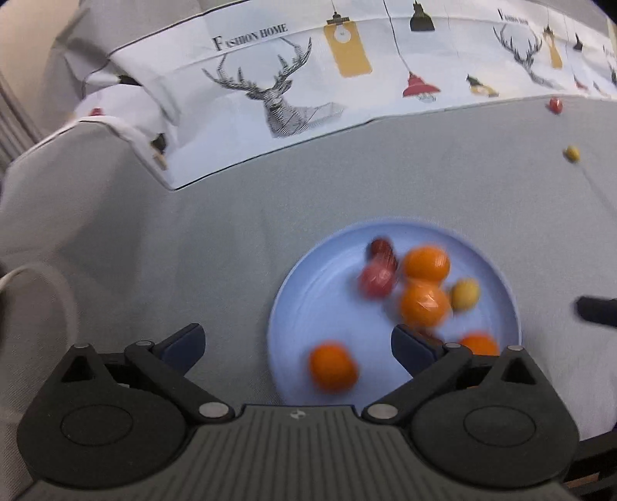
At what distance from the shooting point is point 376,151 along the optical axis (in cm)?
34.0

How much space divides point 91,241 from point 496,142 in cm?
49.4

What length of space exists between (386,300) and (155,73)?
1.519 ft

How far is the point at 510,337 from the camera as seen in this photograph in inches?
6.70

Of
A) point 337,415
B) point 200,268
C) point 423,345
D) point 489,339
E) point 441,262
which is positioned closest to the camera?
point 337,415

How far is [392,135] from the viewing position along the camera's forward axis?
35.3 centimetres

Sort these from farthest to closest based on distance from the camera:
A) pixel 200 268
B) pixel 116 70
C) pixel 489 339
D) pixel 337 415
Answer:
pixel 116 70
pixel 200 268
pixel 489 339
pixel 337 415

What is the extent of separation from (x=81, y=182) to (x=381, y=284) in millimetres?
294

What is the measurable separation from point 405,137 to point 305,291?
0.26 meters

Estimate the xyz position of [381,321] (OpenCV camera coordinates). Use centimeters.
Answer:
(6.4, 5.0, 21.6)

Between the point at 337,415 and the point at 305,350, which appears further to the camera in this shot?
the point at 305,350

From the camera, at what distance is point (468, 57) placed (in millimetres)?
397

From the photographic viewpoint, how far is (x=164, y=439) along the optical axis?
0.158ft

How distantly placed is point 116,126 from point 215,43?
8.70 inches

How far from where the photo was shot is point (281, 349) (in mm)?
206

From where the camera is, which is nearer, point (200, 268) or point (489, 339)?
point (489, 339)

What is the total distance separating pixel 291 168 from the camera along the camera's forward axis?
35.2 cm

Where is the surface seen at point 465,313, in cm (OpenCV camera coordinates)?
(13.2, 4.5, 19.9)

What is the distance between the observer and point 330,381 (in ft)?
0.58

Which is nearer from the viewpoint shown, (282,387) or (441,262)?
(282,387)

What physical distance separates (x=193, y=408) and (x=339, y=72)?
1.646 feet

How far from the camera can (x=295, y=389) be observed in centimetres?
18.9

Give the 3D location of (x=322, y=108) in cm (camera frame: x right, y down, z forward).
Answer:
(3.5, -23.4, 40.8)
